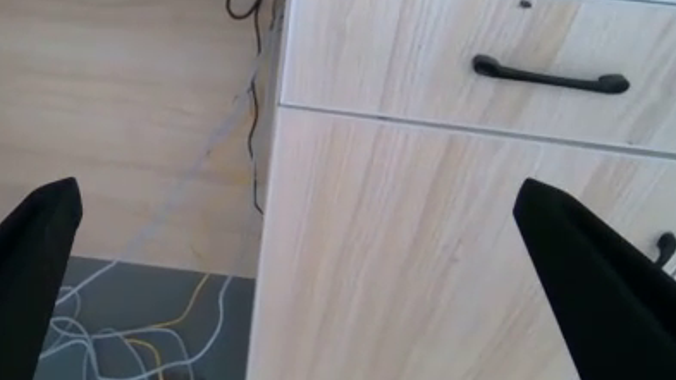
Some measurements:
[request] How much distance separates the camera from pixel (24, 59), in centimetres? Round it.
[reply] 102
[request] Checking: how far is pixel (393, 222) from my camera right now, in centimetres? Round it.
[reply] 63
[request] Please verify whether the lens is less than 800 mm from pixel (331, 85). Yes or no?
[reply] Yes
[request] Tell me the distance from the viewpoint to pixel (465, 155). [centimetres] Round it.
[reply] 58
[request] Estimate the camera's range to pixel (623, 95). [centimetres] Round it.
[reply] 54
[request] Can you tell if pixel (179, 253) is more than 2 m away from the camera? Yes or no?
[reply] No
